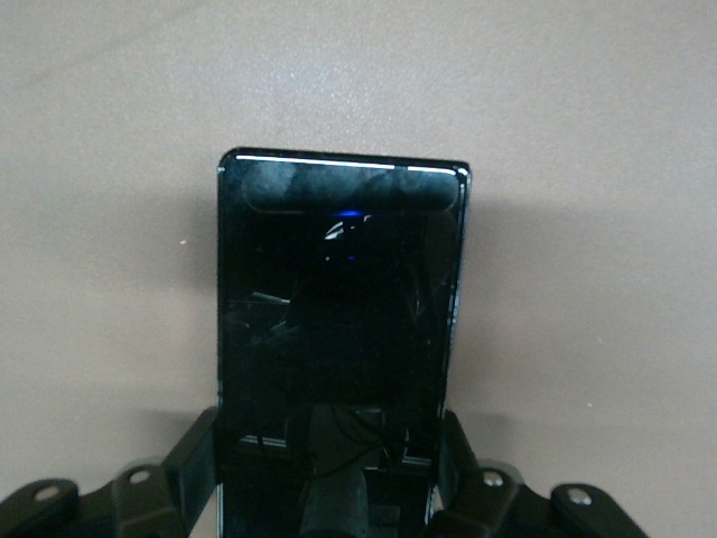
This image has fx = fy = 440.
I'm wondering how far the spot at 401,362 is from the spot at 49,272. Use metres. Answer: 0.116 m
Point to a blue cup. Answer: not in frame
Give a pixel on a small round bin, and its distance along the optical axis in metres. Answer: small round bin not found
